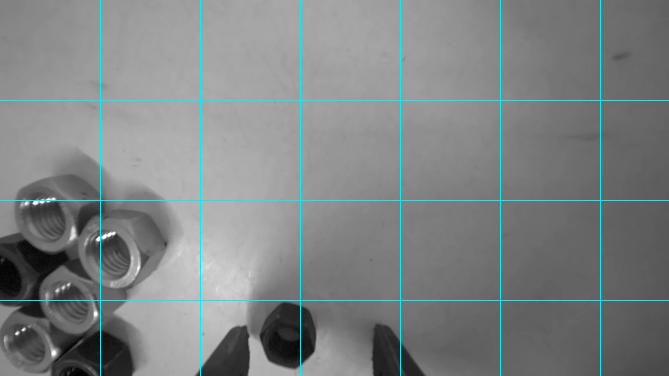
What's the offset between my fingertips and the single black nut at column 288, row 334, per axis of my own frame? The TCP reaches the single black nut at column 288, row 334 after a tool-frame translation of 1.0 cm to the left, 0.3 cm up and 0.0 cm back.
